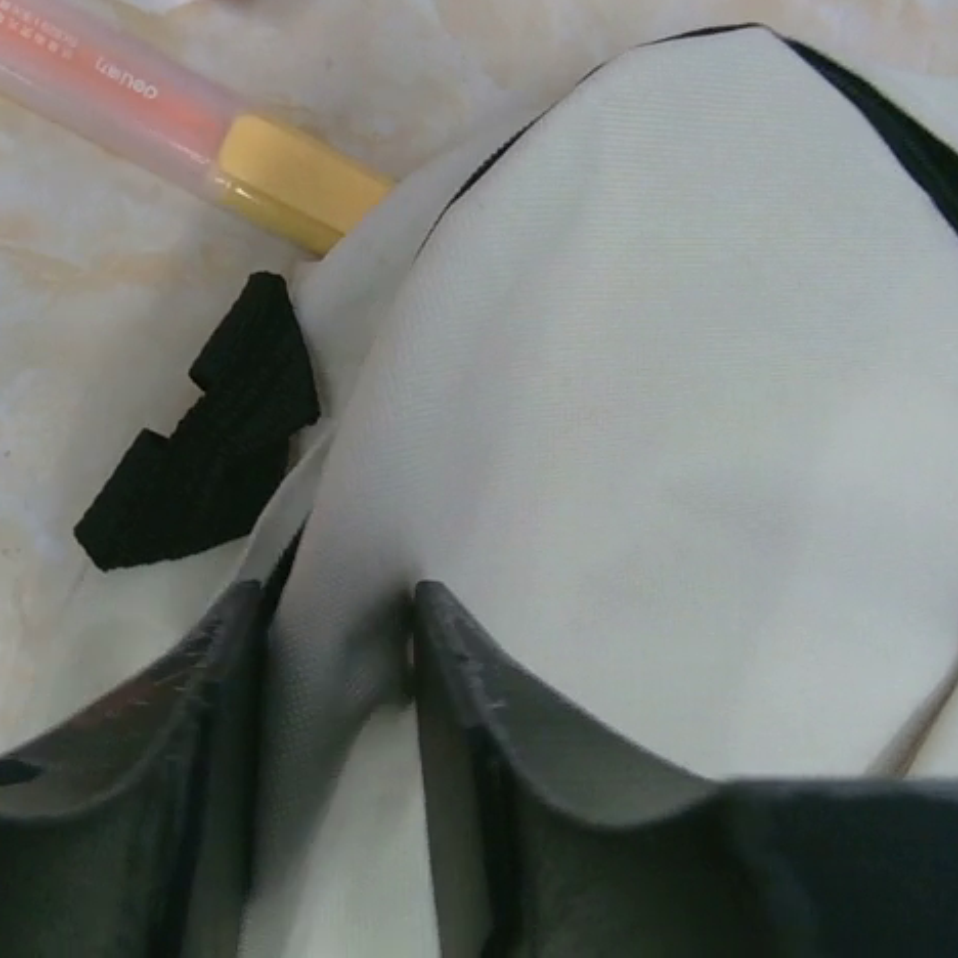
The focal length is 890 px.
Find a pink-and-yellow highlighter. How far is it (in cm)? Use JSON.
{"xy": [9, 35], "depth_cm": 18.5}
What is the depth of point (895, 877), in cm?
3.1
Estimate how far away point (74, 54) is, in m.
0.188
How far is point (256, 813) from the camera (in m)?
0.126
